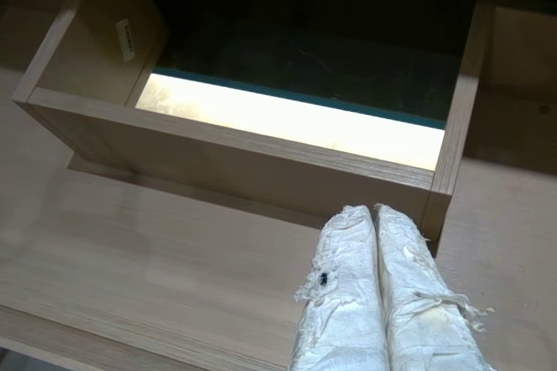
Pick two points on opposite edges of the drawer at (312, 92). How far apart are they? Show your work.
Physical size: about 41.1 cm
Edges: (43, 42), (468, 122)
Size in the image = sqrt((468 - 43)^2 + (122 - 42)^2) = 432 px
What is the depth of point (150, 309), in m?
0.478
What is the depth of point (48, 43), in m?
0.449
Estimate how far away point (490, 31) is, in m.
0.442
